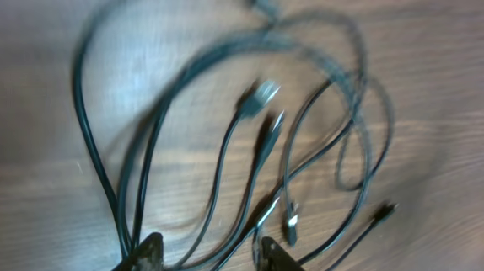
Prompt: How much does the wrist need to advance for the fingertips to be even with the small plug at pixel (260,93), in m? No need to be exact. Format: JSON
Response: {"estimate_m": 0.14}

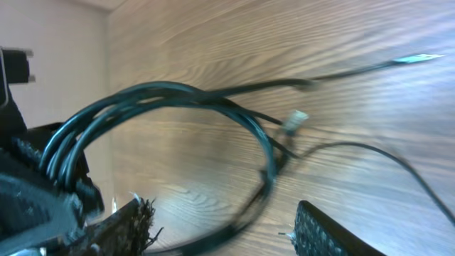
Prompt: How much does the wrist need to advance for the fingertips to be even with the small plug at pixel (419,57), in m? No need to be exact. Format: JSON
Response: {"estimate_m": 0.19}

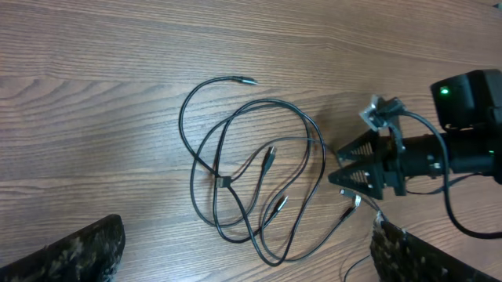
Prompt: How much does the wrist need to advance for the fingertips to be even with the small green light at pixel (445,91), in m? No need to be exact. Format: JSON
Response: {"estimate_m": 0.25}

